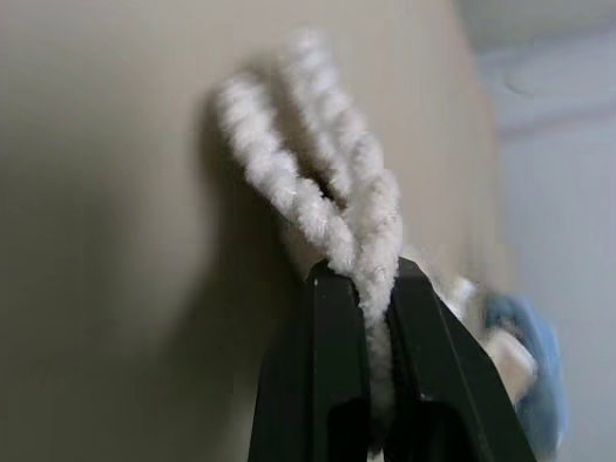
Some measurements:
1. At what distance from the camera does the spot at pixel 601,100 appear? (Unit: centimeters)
85
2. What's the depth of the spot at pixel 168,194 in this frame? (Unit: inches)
4
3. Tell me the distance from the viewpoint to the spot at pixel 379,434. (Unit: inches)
3
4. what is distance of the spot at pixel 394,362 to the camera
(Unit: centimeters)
7
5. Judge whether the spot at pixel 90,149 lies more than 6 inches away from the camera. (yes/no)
No
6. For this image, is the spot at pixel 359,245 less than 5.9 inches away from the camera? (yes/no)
Yes
